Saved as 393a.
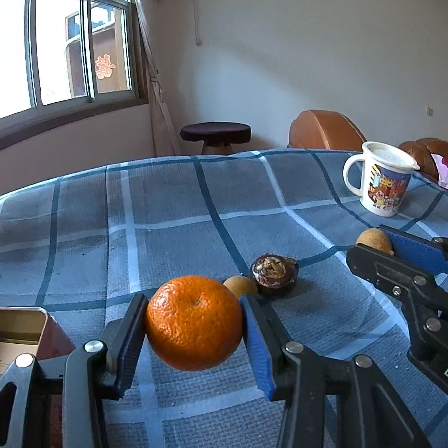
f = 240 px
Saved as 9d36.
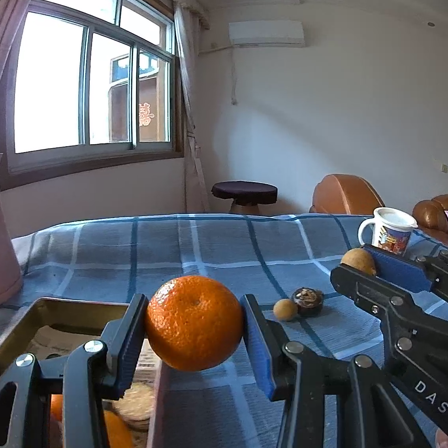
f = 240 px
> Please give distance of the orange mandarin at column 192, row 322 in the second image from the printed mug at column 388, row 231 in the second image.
43.9 cm
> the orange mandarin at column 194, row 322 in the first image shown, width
4.3 cm
